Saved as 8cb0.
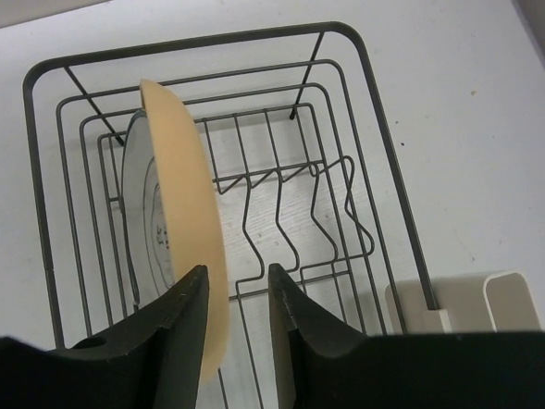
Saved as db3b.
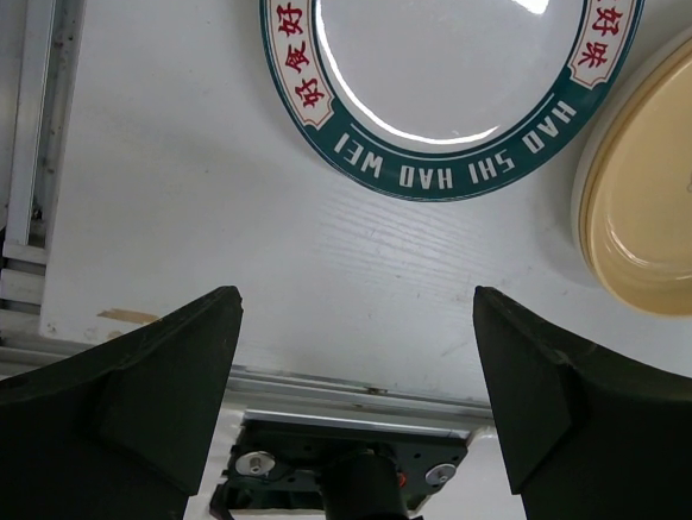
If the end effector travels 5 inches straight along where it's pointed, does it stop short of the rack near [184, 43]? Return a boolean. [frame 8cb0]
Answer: True
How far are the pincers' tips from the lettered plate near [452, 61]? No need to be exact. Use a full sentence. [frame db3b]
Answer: The Euclidean distance from the gripper fingertips to the lettered plate near [452, 61] is 6 inches.
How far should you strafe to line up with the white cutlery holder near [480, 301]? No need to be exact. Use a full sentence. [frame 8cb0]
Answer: I need to move sideways to line up with the white cutlery holder near [480, 301], and the move is 6 inches right.
